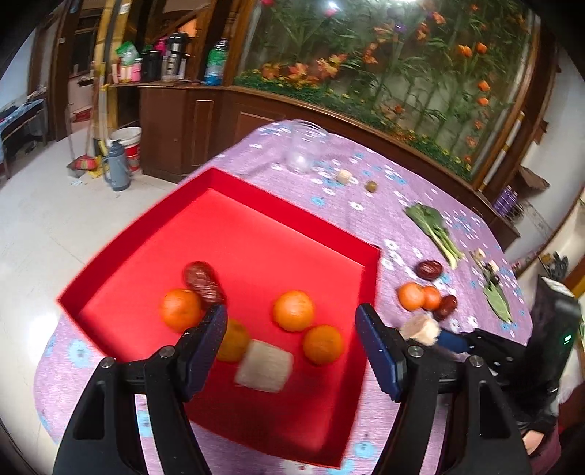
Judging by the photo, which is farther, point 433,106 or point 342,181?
point 433,106

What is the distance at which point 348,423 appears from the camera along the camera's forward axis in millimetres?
118

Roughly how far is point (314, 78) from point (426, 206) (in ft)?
3.503

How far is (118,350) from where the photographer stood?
0.392 ft

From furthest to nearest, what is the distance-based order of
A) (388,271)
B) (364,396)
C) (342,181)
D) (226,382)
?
(342,181) > (388,271) > (364,396) > (226,382)

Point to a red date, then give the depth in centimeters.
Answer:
(203, 279), 16.4 centimeters

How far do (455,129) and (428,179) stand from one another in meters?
0.425

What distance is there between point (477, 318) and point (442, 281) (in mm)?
100

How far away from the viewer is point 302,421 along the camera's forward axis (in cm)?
13.2

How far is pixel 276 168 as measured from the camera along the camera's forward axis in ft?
1.275

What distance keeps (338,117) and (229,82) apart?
2.317 feet

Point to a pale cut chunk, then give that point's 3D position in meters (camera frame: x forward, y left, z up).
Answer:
[265,365], at (0.131, 0.017, -0.078)

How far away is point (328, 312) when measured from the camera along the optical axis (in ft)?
0.693

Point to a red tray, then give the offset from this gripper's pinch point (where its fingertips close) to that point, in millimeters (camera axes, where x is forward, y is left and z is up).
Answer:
[256, 234], offset (119, 40, 48)

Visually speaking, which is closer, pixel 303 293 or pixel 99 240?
pixel 303 293

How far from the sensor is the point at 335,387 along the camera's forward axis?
15.9 centimetres

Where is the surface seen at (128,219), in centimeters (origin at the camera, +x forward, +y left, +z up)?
(111.7, 101.4, 16.4)

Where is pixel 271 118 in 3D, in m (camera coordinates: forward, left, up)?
(1.186, 0.120, 0.766)

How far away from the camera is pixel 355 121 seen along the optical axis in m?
1.129

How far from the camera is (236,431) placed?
114 millimetres
